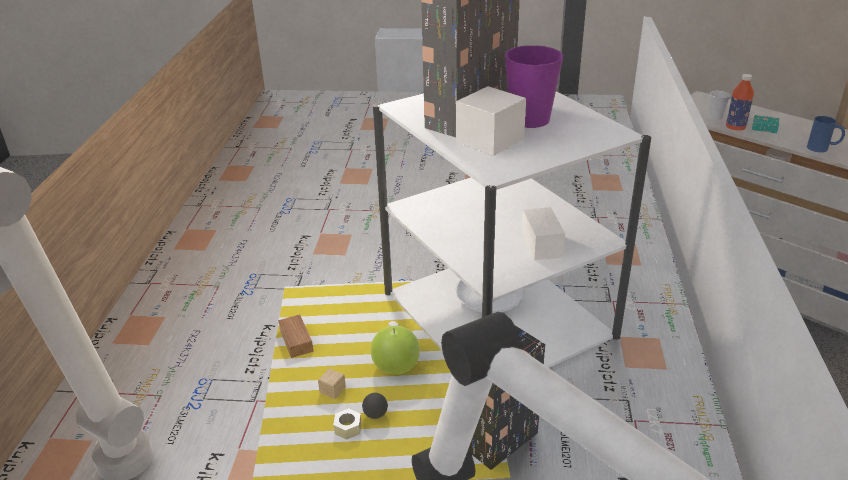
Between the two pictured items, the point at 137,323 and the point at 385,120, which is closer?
the point at 137,323

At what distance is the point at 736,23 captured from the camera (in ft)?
12.710

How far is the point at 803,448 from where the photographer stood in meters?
0.946

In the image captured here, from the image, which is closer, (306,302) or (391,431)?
(391,431)

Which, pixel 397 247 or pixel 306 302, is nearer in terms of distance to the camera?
pixel 306 302

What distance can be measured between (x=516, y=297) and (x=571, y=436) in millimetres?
738

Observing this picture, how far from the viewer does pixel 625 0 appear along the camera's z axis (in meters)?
3.779

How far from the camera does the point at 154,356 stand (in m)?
1.314

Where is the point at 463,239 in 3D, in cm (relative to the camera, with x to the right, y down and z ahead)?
(6.4, -0.1, 124.2)

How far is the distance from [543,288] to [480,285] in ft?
1.091

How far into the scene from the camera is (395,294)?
1.432 meters

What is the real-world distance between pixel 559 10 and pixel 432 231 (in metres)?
2.843

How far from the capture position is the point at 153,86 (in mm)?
1569

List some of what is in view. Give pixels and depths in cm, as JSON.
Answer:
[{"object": "block", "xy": [295, 336], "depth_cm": 131.0}]

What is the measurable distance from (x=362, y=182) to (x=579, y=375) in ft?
2.551

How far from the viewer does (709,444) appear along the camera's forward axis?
1124 millimetres

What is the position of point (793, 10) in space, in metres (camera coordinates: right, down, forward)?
(1.868, -1.160, 3.852)

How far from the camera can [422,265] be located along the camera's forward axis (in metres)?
1.522
